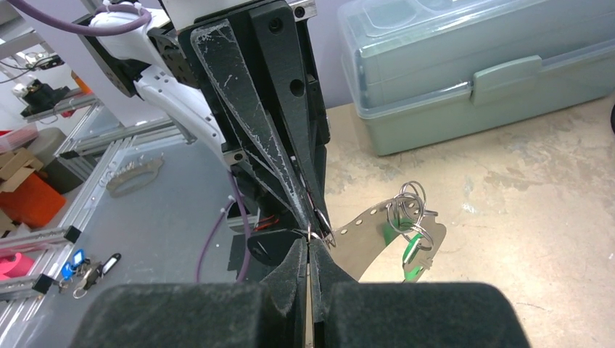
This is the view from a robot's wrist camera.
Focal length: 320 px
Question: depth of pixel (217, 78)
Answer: 162mm

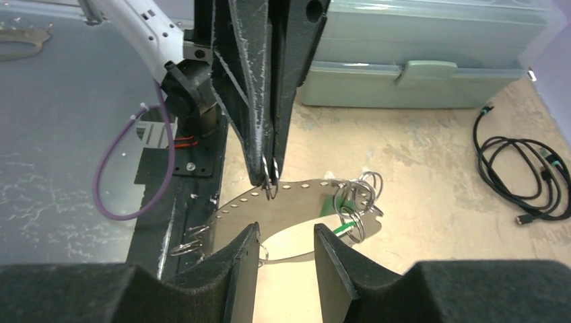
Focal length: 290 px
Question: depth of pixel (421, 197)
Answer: 502mm

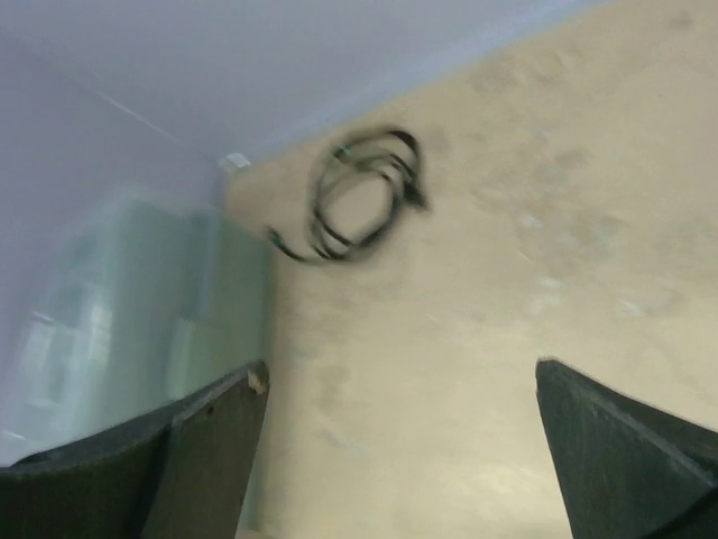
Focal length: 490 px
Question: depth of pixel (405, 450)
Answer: 473mm

